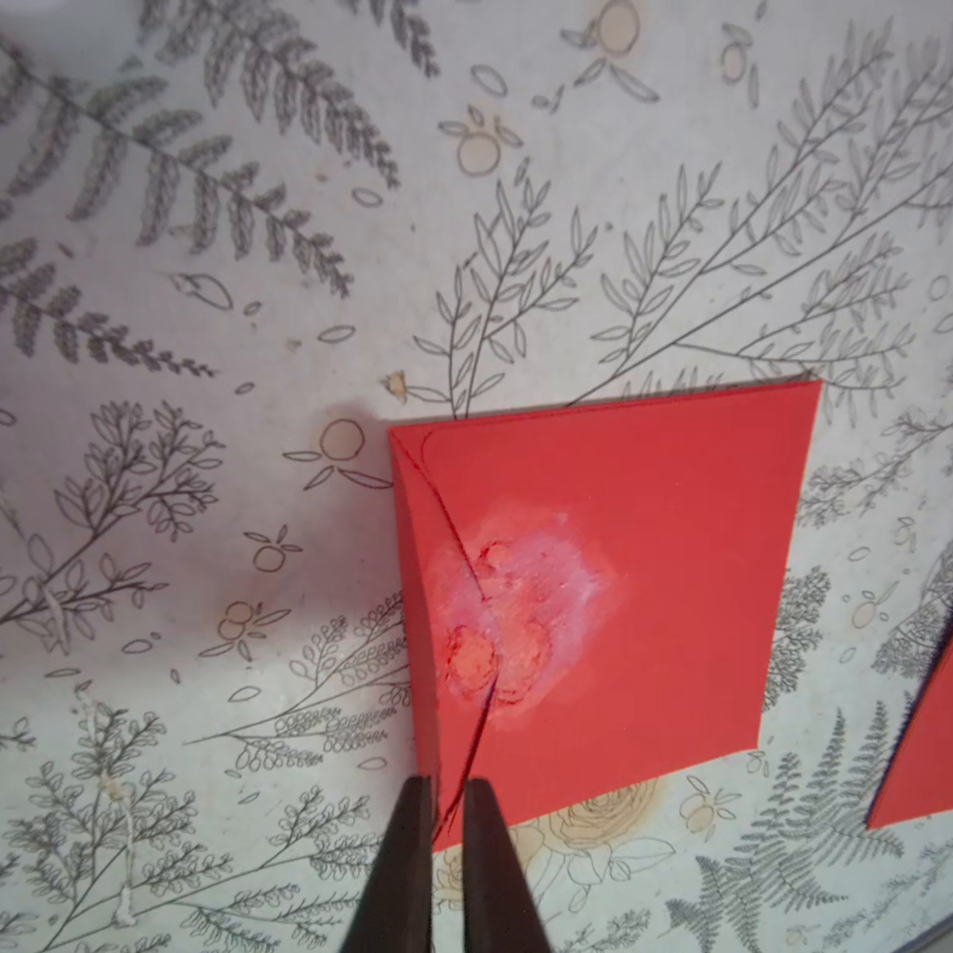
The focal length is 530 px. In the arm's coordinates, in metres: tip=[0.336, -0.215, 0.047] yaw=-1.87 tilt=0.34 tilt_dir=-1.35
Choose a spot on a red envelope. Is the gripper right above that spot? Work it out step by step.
Red envelope: at (625, 577)
Spot straight below the gripper: (424, 691)
Gap right in the picture ≈ 0.052 m
Gap up in the picture ≈ 0.018 m
Picture right, in the arm's axes = (cos(yaw), sin(yaw)) = (cos(-1.87), sin(-1.87)) = (-0.295, -0.956)
Picture up, in the arm's axes = (-sin(yaw), cos(yaw)) = (0.956, -0.295)
Move = gap right × picture right + gap up × picture up = 0.052 × (-0.295, -0.956) + 0.018 × (0.956, -0.295) = (0.002, -0.055) m
Target = tip + move = (0.336, -0.215) + (0.002, -0.055) = (0.338, -0.270) m
Length of the move = √(0.002² + (-0.055)²) = 0.055 m
Lined up (within 0.02 m)? 0.055 ≥ 0.02, so no
